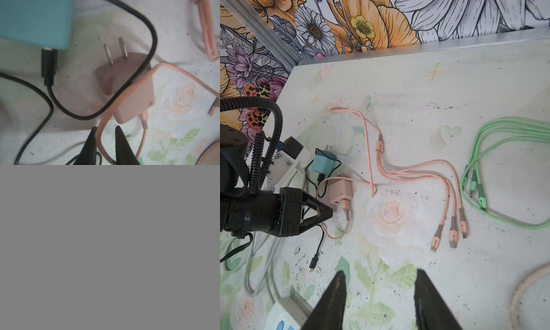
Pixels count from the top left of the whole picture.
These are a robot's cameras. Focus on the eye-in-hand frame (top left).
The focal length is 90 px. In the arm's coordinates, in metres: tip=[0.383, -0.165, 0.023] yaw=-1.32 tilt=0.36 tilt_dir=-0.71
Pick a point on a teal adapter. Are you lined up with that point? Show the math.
Teal adapter: pixel (20, 21)
Going straight down, the gripper lands at: (103, 125)
Error right in the picture ≈ -0.046 m
Error up in the picture ≈ 0.086 m
Picture right, in the arm's axes = (cos(yaw), sin(yaw)) = (cos(-1.32), sin(-1.32)) = (0.248, -0.969)
Picture up, in the arm's axes = (-sin(yaw), cos(yaw)) = (0.969, 0.248)
Move = error right × picture right + error up × picture up = -0.046 × (0.248, -0.969) + 0.086 × (0.969, 0.248) = (0.072, 0.066) m
Goal = tip + move = (0.383, -0.165) + (0.072, 0.066) = (0.455, -0.099) m
Distance to move = √(0.072² + 0.066²) = 0.098 m
Lined up (within 0.02 m)? 0.098 ≥ 0.02, so no
